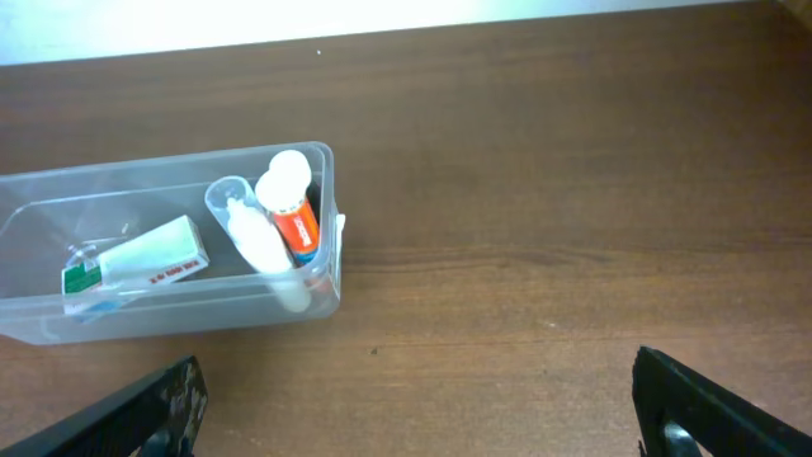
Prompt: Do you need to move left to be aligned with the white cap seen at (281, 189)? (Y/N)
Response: Y.

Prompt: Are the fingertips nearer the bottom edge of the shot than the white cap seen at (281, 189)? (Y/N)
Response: Y.

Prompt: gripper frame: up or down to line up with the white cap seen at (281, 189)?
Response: Down.

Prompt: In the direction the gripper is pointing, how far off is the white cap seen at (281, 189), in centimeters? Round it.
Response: 19 cm.

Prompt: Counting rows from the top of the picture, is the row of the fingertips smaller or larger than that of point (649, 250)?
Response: Larger.

